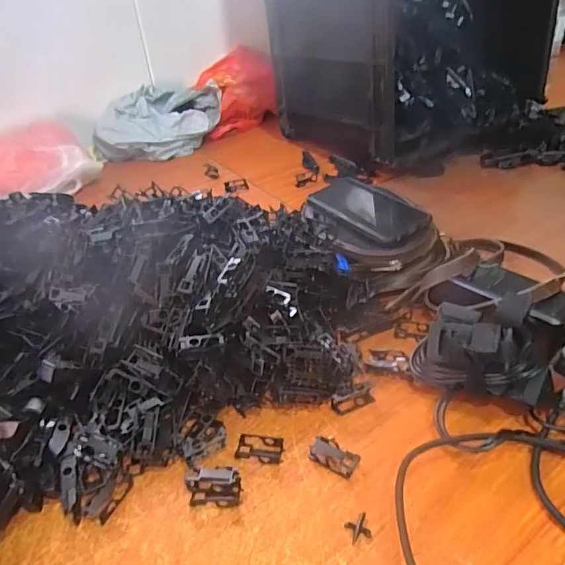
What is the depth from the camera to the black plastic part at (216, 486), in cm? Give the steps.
Opposite edges: (185, 486), (241, 486)
Actual size across the line of sight ≈ 4.3 cm
Size in pixels = 241 - 185 = 56 px
Focal length ≈ 480 px
Depth = focal length · actual size / size in pixels = 480 · 4.3 / 56 = 36.9 cm
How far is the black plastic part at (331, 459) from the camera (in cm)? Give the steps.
Opposite edges: (312, 443), (356, 468)
Actual size across the line of sight ≈ 4.1 cm
Size in pixels = √((356 - 312)² + (468 - 443)²) = 51 px
Depth = focal length · actual size / size in pixels = 480 · 4.1 / 51 = 38.6 cm
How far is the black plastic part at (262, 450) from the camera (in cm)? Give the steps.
Opposite edges: (237, 445), (283, 452)
Actual size across the line of sight ≈ 3.9 cm
Size in pixels = √((283 - 237)² + (452 - 445)²) = 47 px
Depth = focal length · actual size / size in pixels = 480 · 3.9 / 47 = 39.8 cm
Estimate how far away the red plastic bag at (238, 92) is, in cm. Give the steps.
Opposite edges: (227, 53), (246, 129)
Actual size across the line of sight ≈ 17.2 cm
Size in pixels = √((246 - 227)² + (129 - 53)²) = 78 px
Depth = focal length · actual size / size in pixels = 480 · 17.2 / 78 = 105.8 cm
